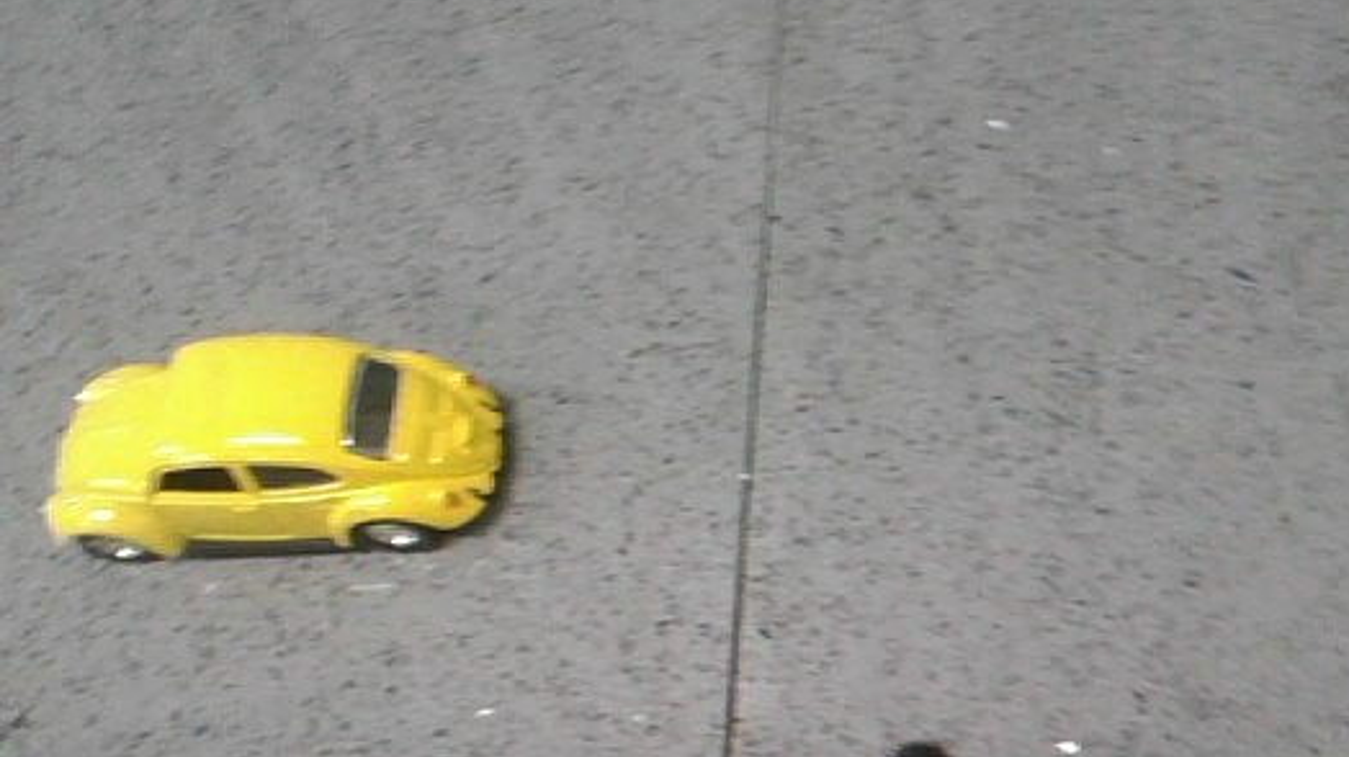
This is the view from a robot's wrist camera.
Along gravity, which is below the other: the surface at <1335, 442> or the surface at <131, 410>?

The surface at <1335, 442>

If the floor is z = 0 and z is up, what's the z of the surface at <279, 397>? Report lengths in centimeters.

~3.6 centimetres

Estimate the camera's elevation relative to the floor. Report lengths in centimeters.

~26.3 centimetres

